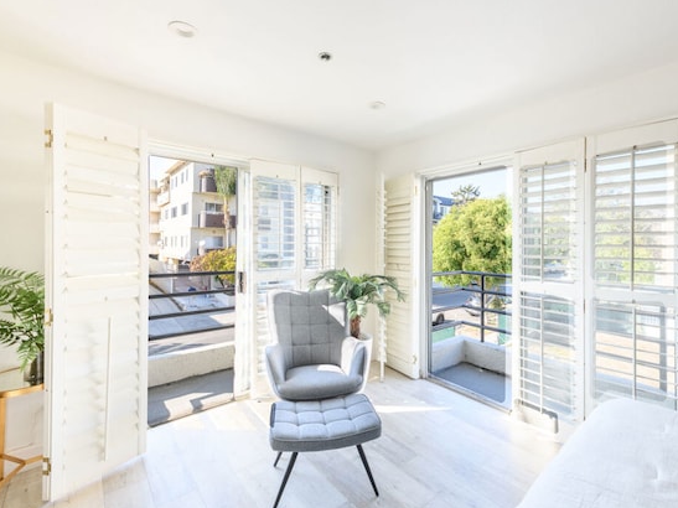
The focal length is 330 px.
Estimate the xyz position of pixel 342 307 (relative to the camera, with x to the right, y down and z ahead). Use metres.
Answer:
(0.03, 0.46, 2.83)

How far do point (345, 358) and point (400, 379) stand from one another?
1146mm

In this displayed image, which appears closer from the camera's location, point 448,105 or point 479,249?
point 448,105

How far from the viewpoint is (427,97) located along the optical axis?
8.01ft

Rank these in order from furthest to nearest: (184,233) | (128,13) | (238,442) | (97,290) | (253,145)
(184,233) > (253,145) > (238,442) > (97,290) > (128,13)

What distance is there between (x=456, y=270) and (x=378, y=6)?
2806 millimetres

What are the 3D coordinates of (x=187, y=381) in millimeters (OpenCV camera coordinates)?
(-1521, 1279, 3392)

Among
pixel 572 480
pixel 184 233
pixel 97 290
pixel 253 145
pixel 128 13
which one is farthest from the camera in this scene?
pixel 184 233

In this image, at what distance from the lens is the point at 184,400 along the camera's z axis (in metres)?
2.98

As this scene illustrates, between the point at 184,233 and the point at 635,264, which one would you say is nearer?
the point at 635,264

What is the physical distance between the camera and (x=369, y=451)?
2.23 m

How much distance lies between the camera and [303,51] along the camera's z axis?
188 cm

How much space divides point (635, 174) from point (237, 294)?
3.04 meters

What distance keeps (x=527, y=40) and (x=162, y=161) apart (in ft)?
14.0

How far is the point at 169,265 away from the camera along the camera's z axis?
456 centimetres

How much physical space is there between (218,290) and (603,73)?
4093mm

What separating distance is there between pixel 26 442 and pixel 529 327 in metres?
3.45

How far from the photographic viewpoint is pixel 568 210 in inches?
89.5

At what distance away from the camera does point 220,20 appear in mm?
1627

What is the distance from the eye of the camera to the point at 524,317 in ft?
8.33

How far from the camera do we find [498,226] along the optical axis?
319 centimetres

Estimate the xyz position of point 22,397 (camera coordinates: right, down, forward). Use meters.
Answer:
(-1.91, 0.87, 2.06)

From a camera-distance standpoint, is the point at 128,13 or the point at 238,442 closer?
the point at 128,13
